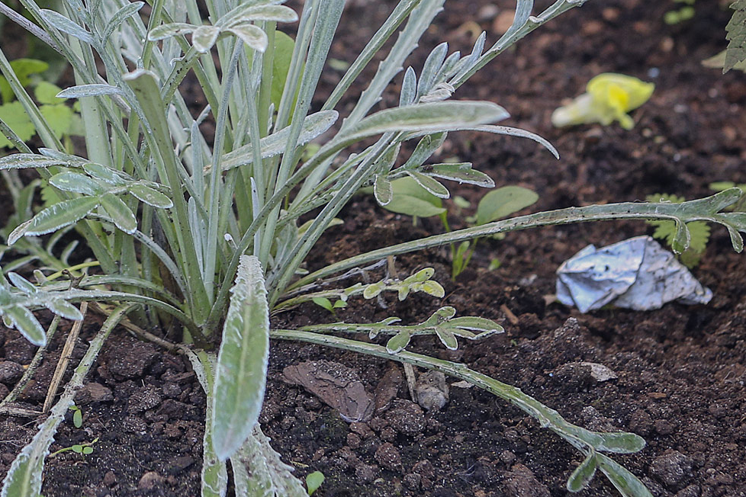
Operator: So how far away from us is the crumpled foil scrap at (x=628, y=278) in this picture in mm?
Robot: around 520 mm
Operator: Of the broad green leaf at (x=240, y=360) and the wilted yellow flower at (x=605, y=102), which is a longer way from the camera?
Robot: the wilted yellow flower
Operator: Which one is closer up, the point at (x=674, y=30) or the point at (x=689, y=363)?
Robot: the point at (x=689, y=363)
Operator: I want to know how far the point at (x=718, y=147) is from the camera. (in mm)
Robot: around 612 mm
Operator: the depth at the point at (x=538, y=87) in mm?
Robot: around 665 mm
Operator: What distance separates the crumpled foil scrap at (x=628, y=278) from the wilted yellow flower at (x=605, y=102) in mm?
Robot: around 113 mm
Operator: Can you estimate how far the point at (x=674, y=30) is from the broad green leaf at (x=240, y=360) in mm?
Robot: around 372 mm
